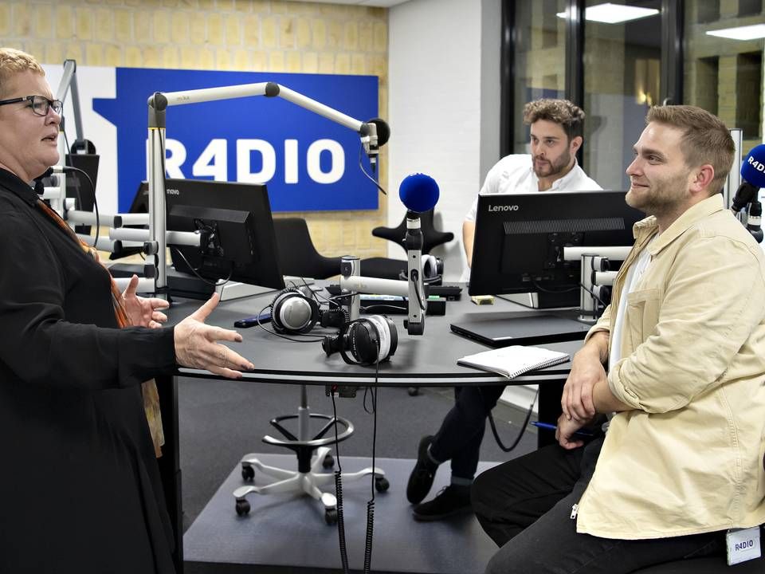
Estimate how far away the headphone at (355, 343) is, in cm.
209.8
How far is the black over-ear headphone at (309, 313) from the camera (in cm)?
245.7
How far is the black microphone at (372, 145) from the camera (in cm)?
272.1
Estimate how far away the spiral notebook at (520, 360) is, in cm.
212.9
